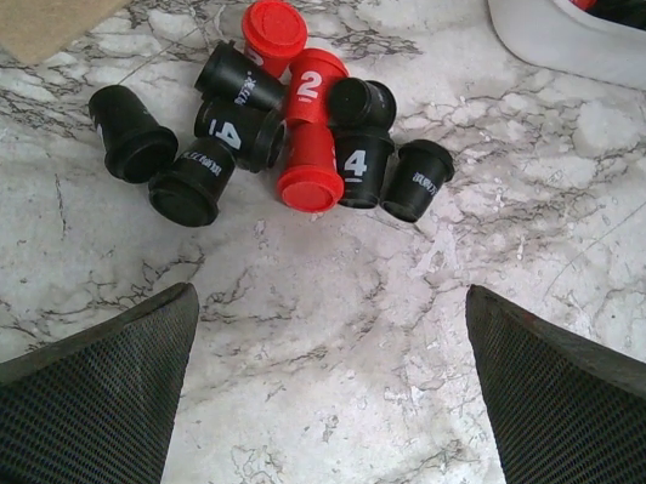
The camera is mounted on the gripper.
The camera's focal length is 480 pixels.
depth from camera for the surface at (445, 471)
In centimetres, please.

25.8 centimetres

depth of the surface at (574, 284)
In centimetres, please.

32.3 centimetres

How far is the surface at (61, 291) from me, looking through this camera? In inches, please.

8.9 inches

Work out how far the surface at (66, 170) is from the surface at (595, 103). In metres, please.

0.390 metres

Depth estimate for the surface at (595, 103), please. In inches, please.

15.1 inches

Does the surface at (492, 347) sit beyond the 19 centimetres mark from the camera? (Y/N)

N

